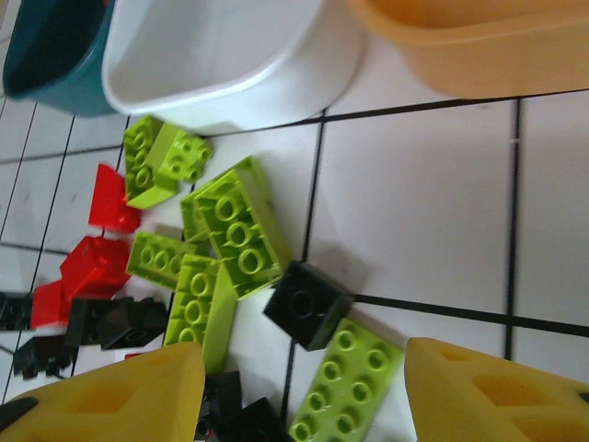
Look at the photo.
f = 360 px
<question>Relative to the camera, is the point at (202,284) farther off than the lime plate @ (345,388)?</question>
<answer>Yes</answer>
<question>depth of the black brick @ (306,305)
(Unit: metres) Just the number.</question>
<answer>0.172</answer>
<question>How much distance separates the camera from the point at (367,284), in metres? Just the number.</question>
<answer>0.181</answer>
<question>Which one is more distant from the lens: the point at (359,331) or the point at (155,117)?</question>
<answer>point at (155,117)</answer>
<question>Depth estimate for the point at (502,124), please. (Unit: metres) Just the number.</question>
<answer>0.163</answer>
